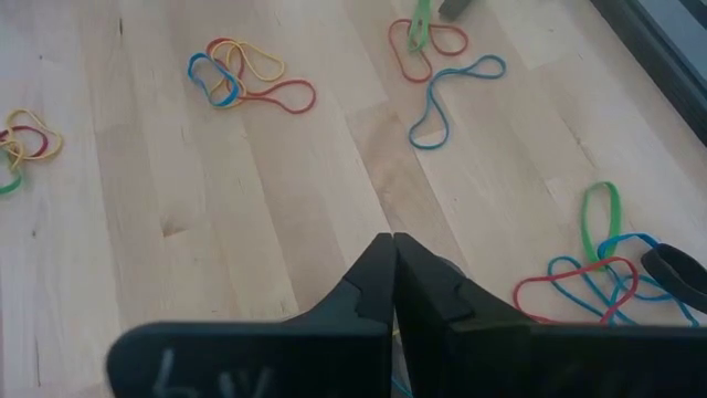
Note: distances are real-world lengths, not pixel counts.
Let me check the distance from the point at (x=69, y=185) to the point at (x=209, y=70). Roughly is fine. 170 mm
For this image, determine the depth of the point at (x=337, y=100). Roughly is fine. 346 mm
Depth of the point at (x=209, y=70) from the viewer? Roughly is fine. 365 mm
When you look at this photo, can you tell me which of the two, the point at (x=339, y=112) or the point at (x=440, y=365), is positioned farther away from the camera that took it? the point at (x=339, y=112)
Determine whether the point at (x=580, y=74) or the point at (x=236, y=269) is closer to the camera. the point at (x=236, y=269)
Distance of the point at (x=69, y=185) from the lens? Roughly is fine. 328 mm
